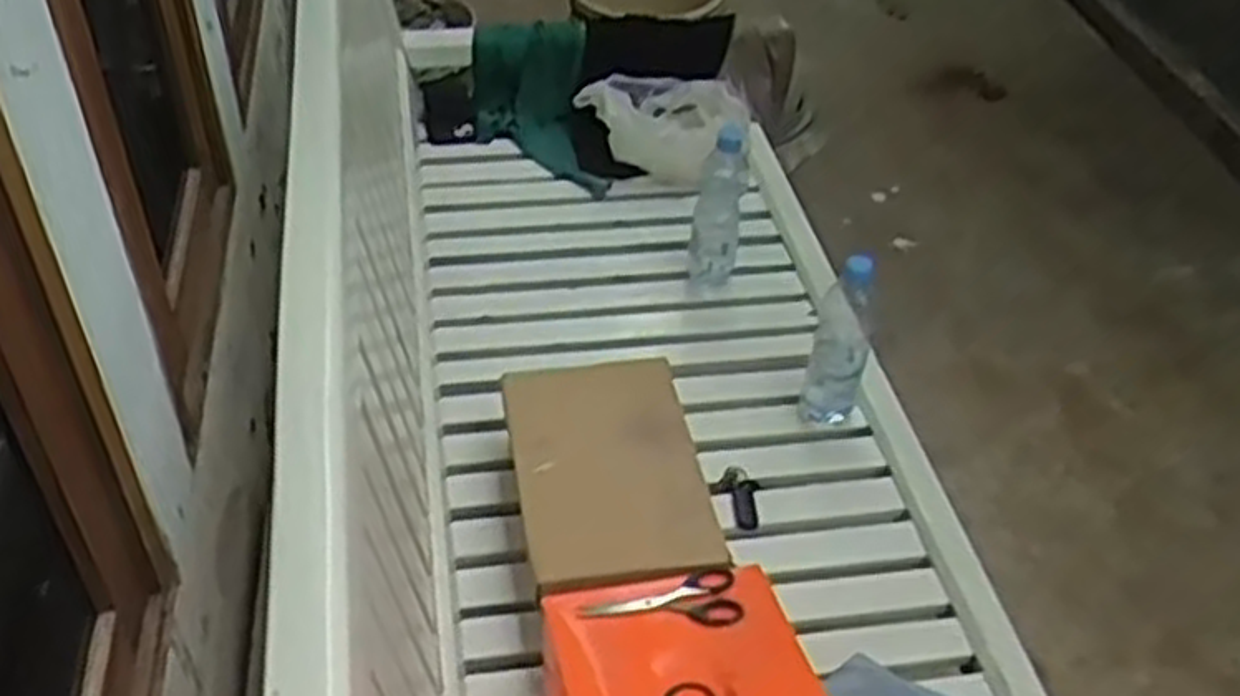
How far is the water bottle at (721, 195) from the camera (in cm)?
161.1
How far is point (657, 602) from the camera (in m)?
1.086
